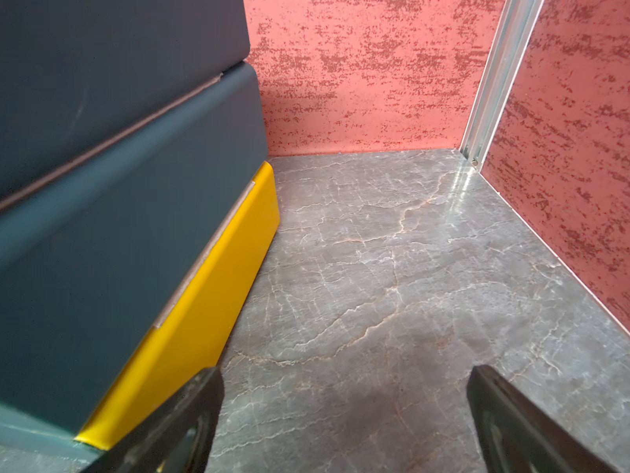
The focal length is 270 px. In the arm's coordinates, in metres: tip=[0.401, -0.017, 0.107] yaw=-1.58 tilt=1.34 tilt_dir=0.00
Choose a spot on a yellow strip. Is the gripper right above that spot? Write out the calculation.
Yellow strip: at (182, 347)
Spot straight below the gripper: (345, 458)
Error right in the image ≈ -0.088 m
Error up in the image ≈ 0.031 m
Image right, in the arm's axes = (cos(yaw), sin(yaw)) = (cos(-1.58), sin(-1.58)) = (-0.009, -1.000)
Image up, in the arm's axes = (-sin(yaw), cos(yaw)) = (1.000, -0.009)
Move = error right × image right + error up × image up = -0.088 × (-0.009, -1.000) + 0.031 × (1.000, -0.009) = (0.032, 0.088) m
Goal = tip + move = (0.401, -0.017) + (0.032, 0.088) = (0.433, 0.071) m
Length of the move = √(0.032² + 0.088²) = 0.094 m
Lined up (within 0.02 m)? 0.094 ≥ 0.02, so no
